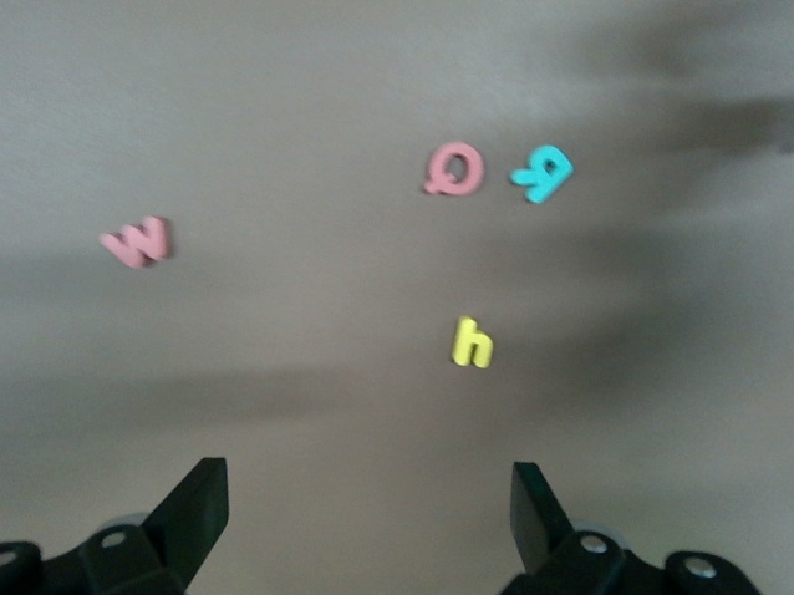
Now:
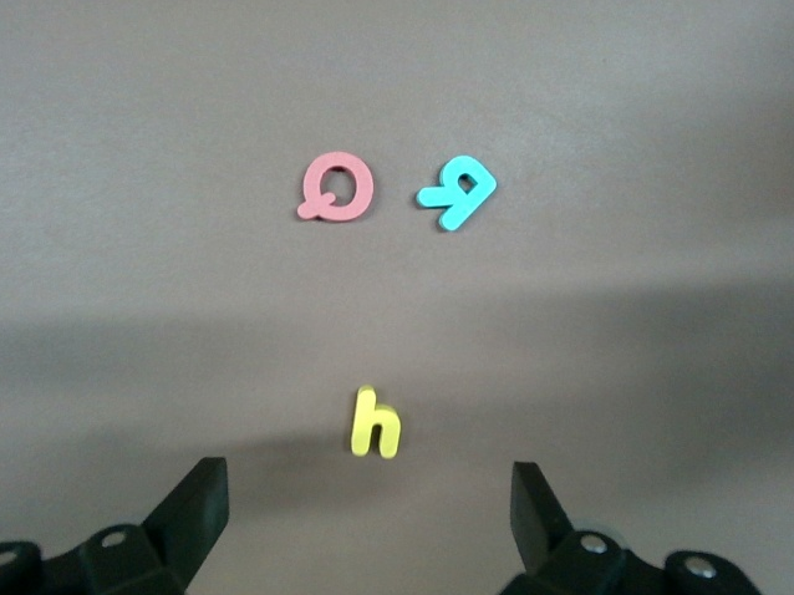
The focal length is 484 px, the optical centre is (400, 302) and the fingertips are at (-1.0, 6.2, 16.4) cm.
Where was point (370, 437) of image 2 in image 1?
[468, 352]
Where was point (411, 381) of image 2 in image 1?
[502, 310]
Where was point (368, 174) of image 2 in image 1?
[479, 160]
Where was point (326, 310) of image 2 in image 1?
[441, 259]
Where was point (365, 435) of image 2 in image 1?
[465, 350]
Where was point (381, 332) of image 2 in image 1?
[480, 276]
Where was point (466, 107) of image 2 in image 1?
[552, 108]
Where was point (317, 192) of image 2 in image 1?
[440, 172]
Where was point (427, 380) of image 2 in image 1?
[513, 311]
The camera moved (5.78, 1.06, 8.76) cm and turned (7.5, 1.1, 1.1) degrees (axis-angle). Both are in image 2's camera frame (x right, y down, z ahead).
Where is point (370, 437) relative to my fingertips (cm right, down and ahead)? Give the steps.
In image 1: (468, 352)
Lens distortion: small
With the camera's turn undone = (468, 352) rotated by (-7.5, -1.1, -1.1) degrees = (462, 416)
Shift in x = 462 - 370 = 92 px
Pixels from centre = 462 - 400 = 62 px
Depth = (focal length * move right - pixels from centre * move ahead) / shift = (484 * 5.78 - 62 * 8.76) / 92 = (2797.52 - 543.12) / 92 = 2254.4 / 92 = 24.5 cm
Right of the camera = (x - centre x) * depth / focal length = (370 - 400) * 24.5 / 484 = -1.5 cm
Down from the camera = (y - centre y) * depth / focal length = (437 - 302) * 24.5 / 484 = 6.8 cm
From the fingertips = (right, down, depth) - fingertips = (-1.5, 6.8, 24.5) - (-1.0, 6.2, 16.4) = (-0.5, 0.6, 8.1) cm
Between the fingers? no
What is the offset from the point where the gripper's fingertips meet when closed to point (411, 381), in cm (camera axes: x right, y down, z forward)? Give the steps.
In image 1: (502, 310)
Lens distortion: small
With the camera's turn undone = (502, 310) rotated by (-7.5, -1.1, -1.1) degrees = (494, 372)
Shift in x = 494 - 411 = 83 px
Pixels from centre = 494 - 400 = 94 px
Depth = (focal length * move right - pixels from centre * move ahead) / shift = (484 * 5.78 - 94 * 8.76) / 83 = (2797.52 - 823.44) / 83 = 1974.08 / 83 = 23.8 cm
Right of the camera = (x - centre x) * depth / focal length = (411 - 400) * 23.8 / 484 = 0.5 cm
Down from the camera = (y - centre y) * depth / focal length = (381 - 302) * 23.8 / 484 = 3.9 cm
From the fingertips = (right, down, depth) - fingertips = (0.5, 3.9, 23.8) - (-1.0, 6.2, 16.4) = (1.5, -2.3, 7.4) cm
Between the fingers? no
